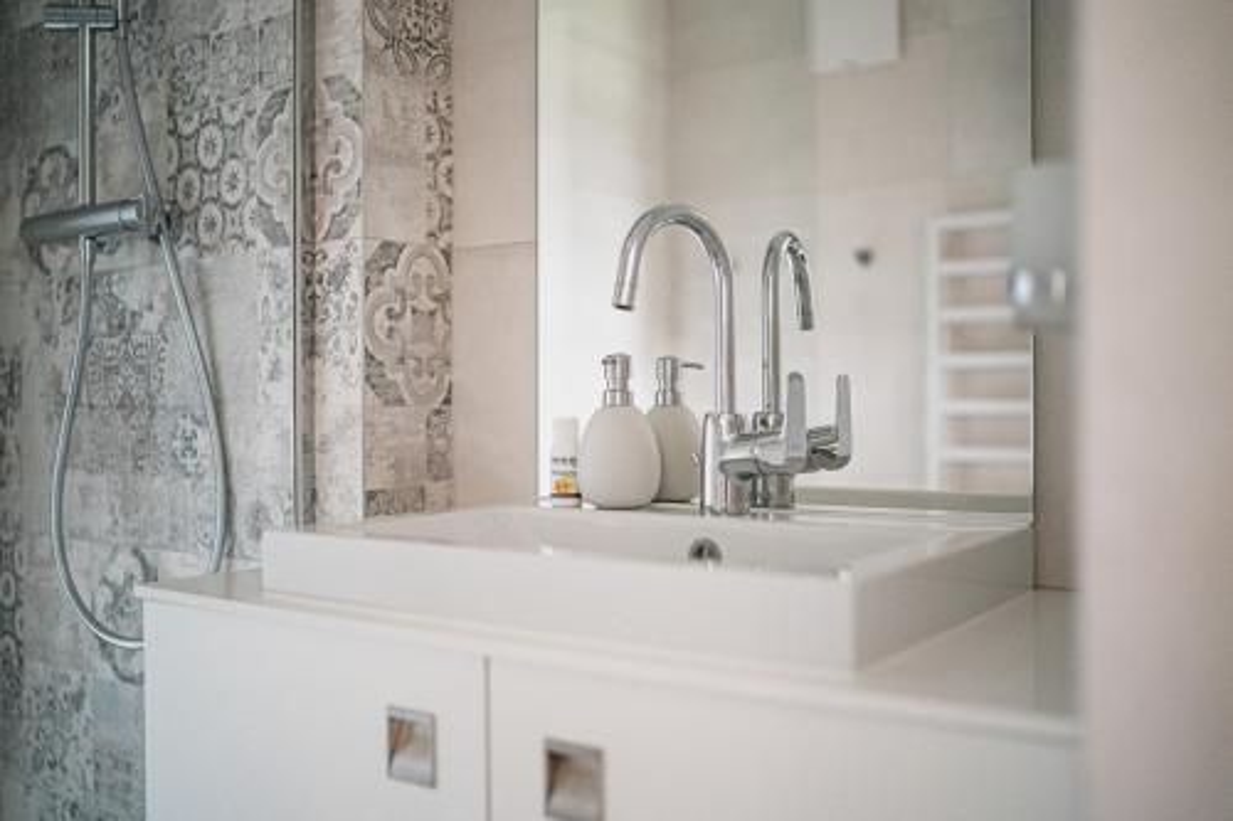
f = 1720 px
Could you tell me whether the white soap dispenser bottle at (x=617, y=447) would fit into a gap 0.11 metres wide? (Y/N) -> Y
How long is the white sink basin at (x=679, y=590) at its longest point? Give it in meters. Reply in plain English. -> It measures roughly 0.67 metres.
What is the length of the white soap dispenser bottle at (x=617, y=447) at its widest or tallest, whichever is longer? Give it in meters. Reply in plain English. -> Approximately 0.17 metres.
How far from the camera would you say the white sink basin at (x=679, y=590) is? Give it in meters. Reply in plain English. -> 1.41 metres or so.
